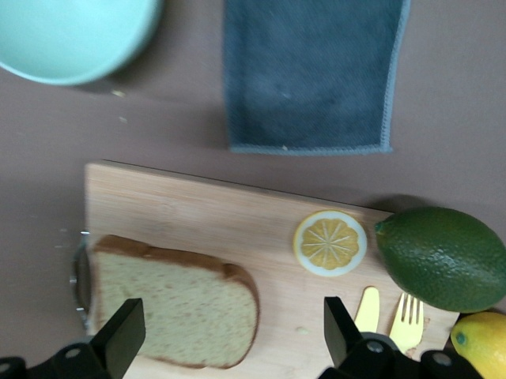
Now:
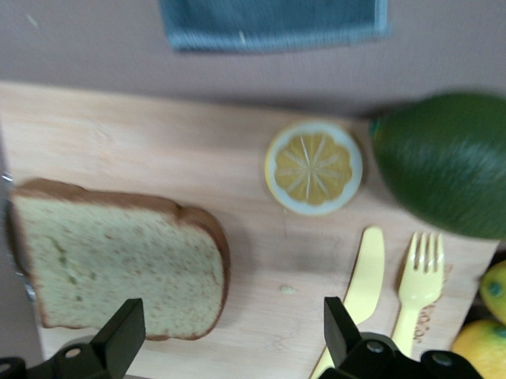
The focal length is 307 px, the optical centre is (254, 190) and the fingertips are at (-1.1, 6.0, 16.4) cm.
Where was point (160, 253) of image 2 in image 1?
[208, 300]
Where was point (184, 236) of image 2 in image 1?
[228, 289]
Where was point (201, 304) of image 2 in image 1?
[235, 341]
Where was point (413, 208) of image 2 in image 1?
[404, 285]
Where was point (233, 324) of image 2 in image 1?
[257, 356]
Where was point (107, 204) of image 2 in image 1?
[170, 262]
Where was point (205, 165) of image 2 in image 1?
[247, 234]
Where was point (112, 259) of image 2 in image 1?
[167, 303]
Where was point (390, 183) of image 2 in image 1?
[388, 266]
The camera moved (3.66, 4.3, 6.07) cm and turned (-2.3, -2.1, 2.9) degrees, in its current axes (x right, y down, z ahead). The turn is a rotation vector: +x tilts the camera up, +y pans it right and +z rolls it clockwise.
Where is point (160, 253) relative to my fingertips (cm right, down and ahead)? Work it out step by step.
Same point in image 1: (208, 300)
Lens distortion: small
Corrected for the turn = (208, 300) rotated by (2.3, 2.1, -2.9) degrees = (225, 288)
Parallax in x = 225 − 160 = 65 px
Pixels from centre = 225 − 254 = -29 px
Depth = (focal length × move right − pixels from centre × move ahead) ÷ parallax = (307 × 3.66 − (-29) × 6.07) ÷ 65 = (1123.62 − (-176.03)) ÷ 65 = 1299.65 ÷ 65 = 20.0 cm
Right of the camera = (x − centre x) × depth ÷ focal length = (160 − 254) × 20.0 ÷ 307 = -6.1 cm
Down from the camera = (y − centre y) × depth ÷ focal length = (253 − 190) × 20.0 ÷ 307 = 4.1 cm
Offset = (right, down, depth) − fingertips = (-6.1, 4.1, 20.0) − (-1.1, 6.0, 16.4) = (-5.0, -1.9, 3.6) cm
Would the fingertips close on that exact spot? no
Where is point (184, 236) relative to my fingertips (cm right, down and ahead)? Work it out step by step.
Same point in image 1: (228, 289)
Lens distortion: small
Corrected for the turn = (228, 289) rotated by (2.3, 2.1, -2.9) degrees = (244, 276)
Parallax in x = 244 − 184 = 60 px
Pixels from centre = 244 − 254 = -10 px
Depth = (focal length × move right − pixels from centre × move ahead) ÷ parallax = (307 × 3.66 − (-10) × 6.07) ÷ 60 = (1123.62 − (-60.7)) ÷ 60 = 1184.32 ÷ 60 = 19.7 cm
Right of the camera = (x − centre x) × depth ÷ focal length = (184 − 254) × 19.7 ÷ 307 = -4.5 cm
Down from the camera = (y − centre y) × depth ÷ focal length = (236 − 190) × 19.7 ÷ 307 = 3.0 cm
Offset = (right, down, depth) − fingertips = (-4.5, 3.0, 19.7) − (-1.1, 6.0, 16.4) = (-3.4, -3.0, 3.3) cm
Would the fingertips close on that exact spot? no
